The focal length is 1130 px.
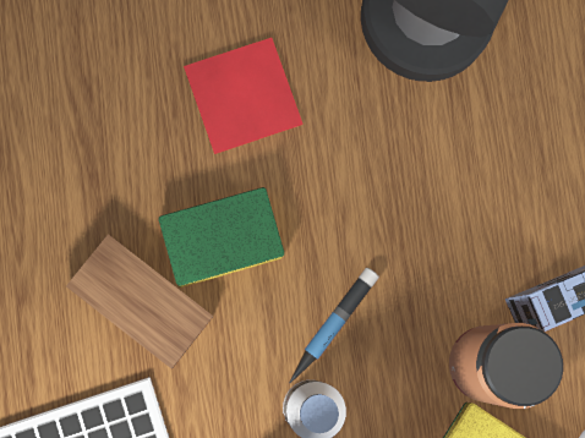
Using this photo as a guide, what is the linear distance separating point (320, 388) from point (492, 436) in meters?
0.169

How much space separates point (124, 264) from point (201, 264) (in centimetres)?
6.5

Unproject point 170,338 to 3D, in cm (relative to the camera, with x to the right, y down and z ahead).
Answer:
(-10.3, 10.1, 95.9)

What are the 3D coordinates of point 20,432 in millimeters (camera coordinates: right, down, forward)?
(-230, 180, 960)

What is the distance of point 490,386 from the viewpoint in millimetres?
866

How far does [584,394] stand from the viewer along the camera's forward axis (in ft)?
3.295

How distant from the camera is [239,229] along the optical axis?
0.975m

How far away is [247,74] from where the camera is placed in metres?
1.016

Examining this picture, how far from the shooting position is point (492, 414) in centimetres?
99.8

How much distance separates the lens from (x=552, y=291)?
3.046 ft

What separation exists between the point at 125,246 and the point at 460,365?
1.011 feet

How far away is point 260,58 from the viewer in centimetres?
101.8

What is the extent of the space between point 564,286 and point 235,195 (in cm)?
28.8

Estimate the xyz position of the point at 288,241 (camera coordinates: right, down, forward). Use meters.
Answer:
(-0.004, 0.020, 1.005)

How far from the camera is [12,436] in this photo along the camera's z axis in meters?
0.959

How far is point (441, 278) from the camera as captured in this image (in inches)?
39.73
